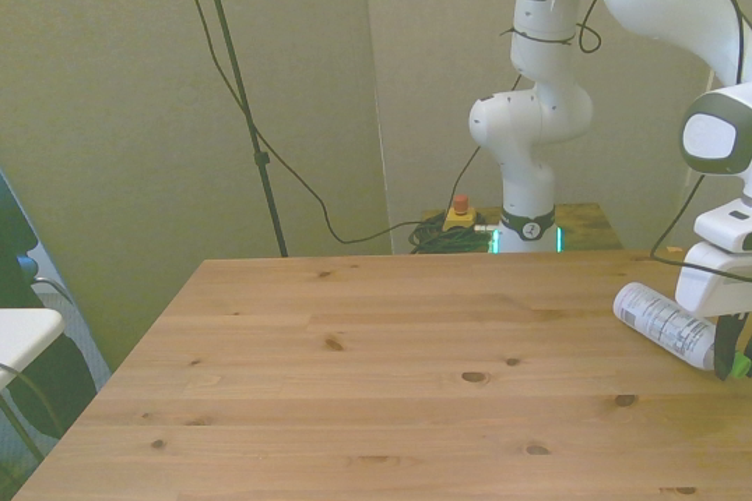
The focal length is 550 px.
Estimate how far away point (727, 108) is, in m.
0.557
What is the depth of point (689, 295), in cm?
57.4
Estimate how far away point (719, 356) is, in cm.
64.3
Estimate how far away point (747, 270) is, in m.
0.571
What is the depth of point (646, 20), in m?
0.671
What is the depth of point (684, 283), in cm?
58.2
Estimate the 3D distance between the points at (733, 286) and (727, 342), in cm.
8.3
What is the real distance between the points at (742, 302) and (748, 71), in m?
0.291
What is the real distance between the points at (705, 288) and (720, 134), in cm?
16.0
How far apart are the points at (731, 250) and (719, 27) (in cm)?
31.5
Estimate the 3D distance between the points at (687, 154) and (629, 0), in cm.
21.1
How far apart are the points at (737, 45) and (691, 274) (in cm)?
31.0
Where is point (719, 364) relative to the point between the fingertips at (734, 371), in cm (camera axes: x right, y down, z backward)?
-2.3, -0.9, 0.8
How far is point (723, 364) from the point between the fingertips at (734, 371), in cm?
2.9
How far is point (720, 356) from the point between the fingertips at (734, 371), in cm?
3.5
